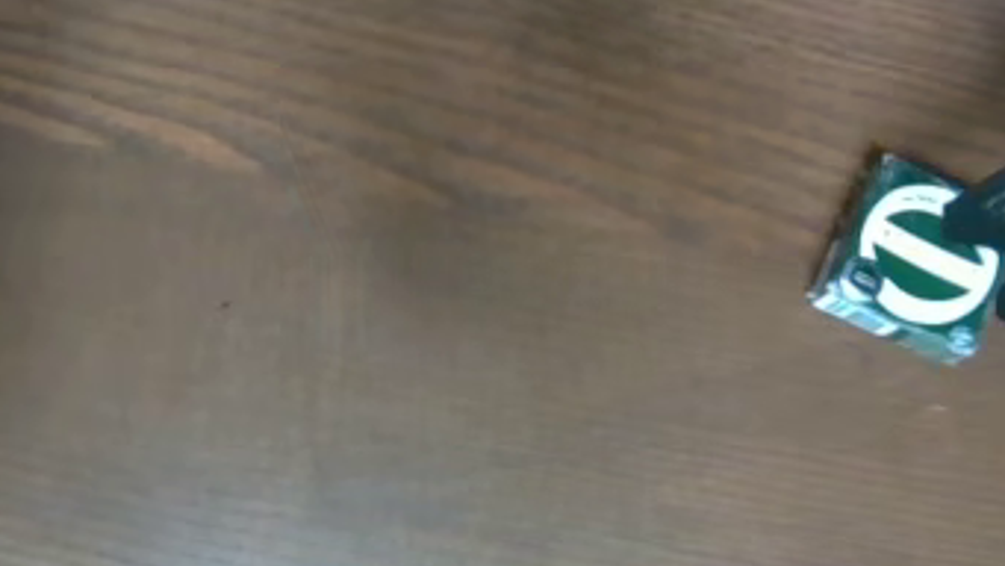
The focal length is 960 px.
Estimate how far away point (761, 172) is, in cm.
40.2
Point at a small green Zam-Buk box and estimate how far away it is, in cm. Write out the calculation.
Pixel: (912, 281)
Endpoints: (886, 337), (954, 183)
Apparent size = sqrt((954 - 886)**2 + (337 - 183)**2) = 168 px
Physical size ~ 6.6 cm
Depth = focal length * physical size / apparent size = 960 * 6.6 / 168 = 37.7 cm
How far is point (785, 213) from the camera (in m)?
0.402
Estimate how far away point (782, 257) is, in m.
0.400
